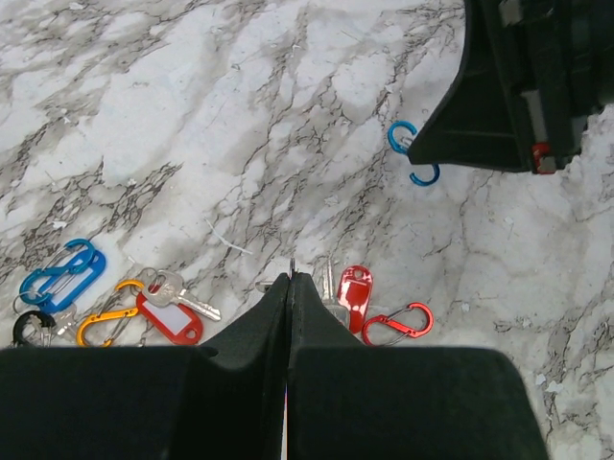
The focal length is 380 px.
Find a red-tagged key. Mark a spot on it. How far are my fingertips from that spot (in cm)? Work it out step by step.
Where the fingertips would meet: pixel (292, 282), depth: about 14.9 cm
Red-tagged key: pixel (352, 294), depth: about 25.9 cm
Forward = object depth - fingertip depth = 25.9 - 14.9 = 11.0 cm
Right of the fingertips: about 3.6 cm
Down from the fingertips: about 2.2 cm
Total distance = sqrt(forward^2 + right^2 + down^2) = sqrt(11.0^2 + 3.6^2 + 2.2^2) = 11.8 cm
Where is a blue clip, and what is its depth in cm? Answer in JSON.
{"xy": [50, 270], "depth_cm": 24.2}
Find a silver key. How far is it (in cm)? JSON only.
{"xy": [171, 292], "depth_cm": 24.8}
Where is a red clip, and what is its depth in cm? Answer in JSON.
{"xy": [387, 320], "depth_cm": 25.3}
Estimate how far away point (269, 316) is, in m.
0.097
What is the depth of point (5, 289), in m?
0.240
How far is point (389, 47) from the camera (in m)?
0.343
